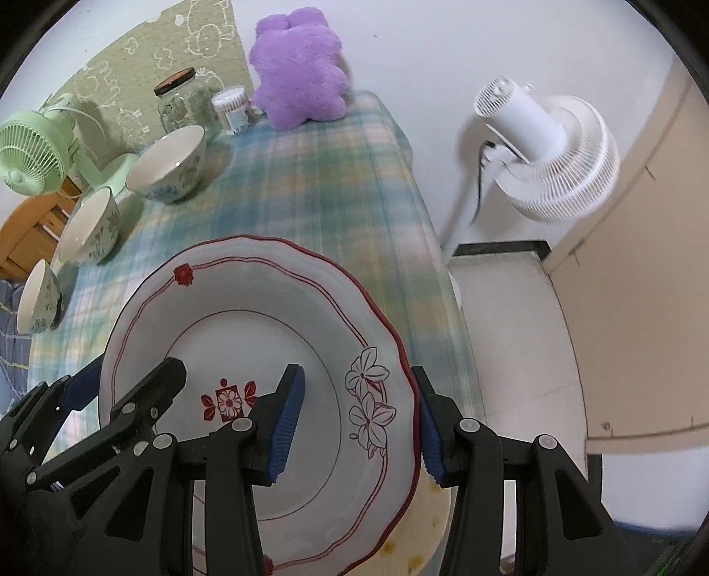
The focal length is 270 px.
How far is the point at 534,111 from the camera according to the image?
0.908 feet

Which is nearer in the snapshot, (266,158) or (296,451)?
(296,451)

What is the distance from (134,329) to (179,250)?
187mm

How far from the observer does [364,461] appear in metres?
0.096

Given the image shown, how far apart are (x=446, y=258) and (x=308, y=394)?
0.711m

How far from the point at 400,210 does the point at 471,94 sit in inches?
16.76

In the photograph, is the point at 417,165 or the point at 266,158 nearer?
the point at 266,158

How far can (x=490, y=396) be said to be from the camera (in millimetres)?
862

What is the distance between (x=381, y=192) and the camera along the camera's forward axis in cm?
28.3

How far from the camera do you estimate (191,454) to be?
63 millimetres

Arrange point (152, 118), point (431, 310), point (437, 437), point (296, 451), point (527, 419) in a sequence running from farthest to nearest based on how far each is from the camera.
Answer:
point (527, 419)
point (152, 118)
point (431, 310)
point (296, 451)
point (437, 437)

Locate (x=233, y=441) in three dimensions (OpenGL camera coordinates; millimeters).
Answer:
(-35, -40, -67)

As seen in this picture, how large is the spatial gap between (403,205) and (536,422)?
101.0 cm

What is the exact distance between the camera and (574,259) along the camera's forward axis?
828 millimetres

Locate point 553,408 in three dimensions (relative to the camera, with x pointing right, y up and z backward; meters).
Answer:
(0.799, -0.418, -0.813)

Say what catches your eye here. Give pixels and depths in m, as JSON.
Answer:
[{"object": "white fan", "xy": [545, 151], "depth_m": 0.325}]

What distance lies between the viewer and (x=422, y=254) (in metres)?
0.250

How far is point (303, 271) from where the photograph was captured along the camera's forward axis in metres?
0.116
